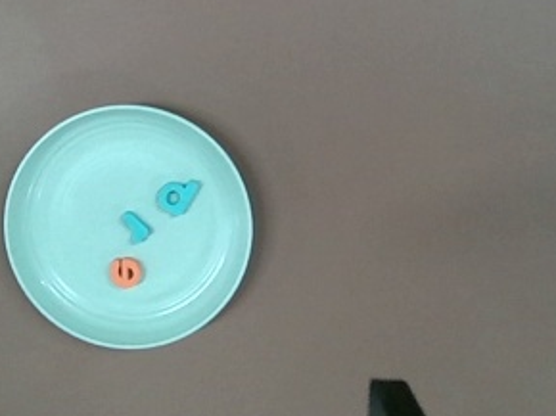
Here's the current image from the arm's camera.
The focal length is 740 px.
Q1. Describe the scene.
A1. A round, pale turquoise plate sits on the left side of a plain grey-brown surface. On it are two blue pieces and one orange piece, shaped like letters or numbers. A dark object pokes in at the bottom edge, and the rest of the surface is empty.

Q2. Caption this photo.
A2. Three small colorful letter-like pieces rest on a round plate on a plain surface.

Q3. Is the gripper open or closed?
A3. It's not possible to tell, since only one dark part, possibly a gripper finger, shows at the bottom edge.

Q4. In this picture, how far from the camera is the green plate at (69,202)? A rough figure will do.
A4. About 60 centimeters.

